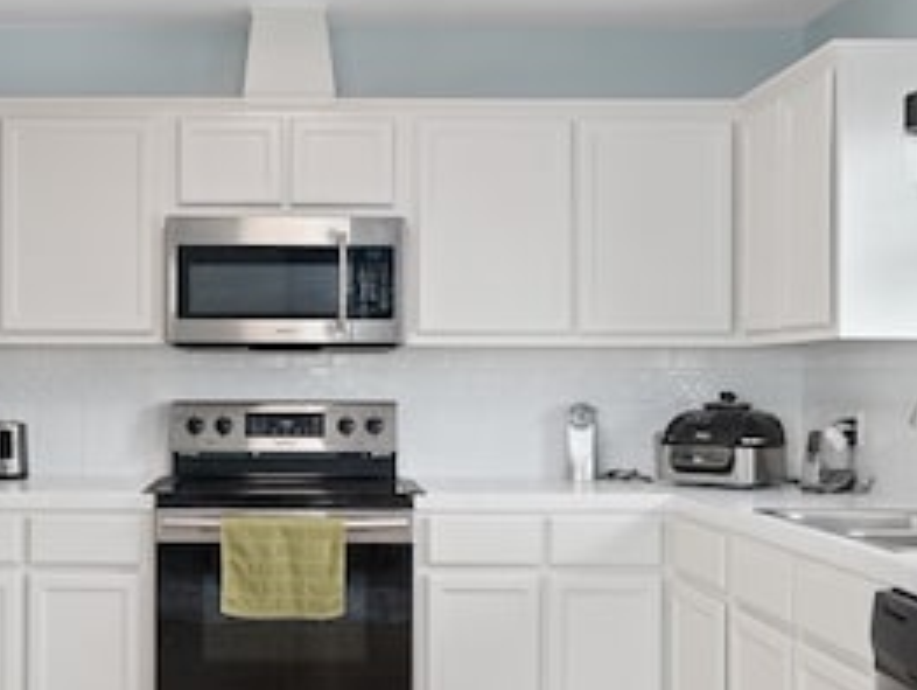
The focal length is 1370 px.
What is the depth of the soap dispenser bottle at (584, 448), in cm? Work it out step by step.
Edges: (584, 402), (584, 483)
Real size ≈ 27.4 cm
Apparent size = 483 − 402 = 81 px
Depth = focal length × real size ÷ apparent size = 1370 × 27.4 ÷ 81 = 463.4 cm
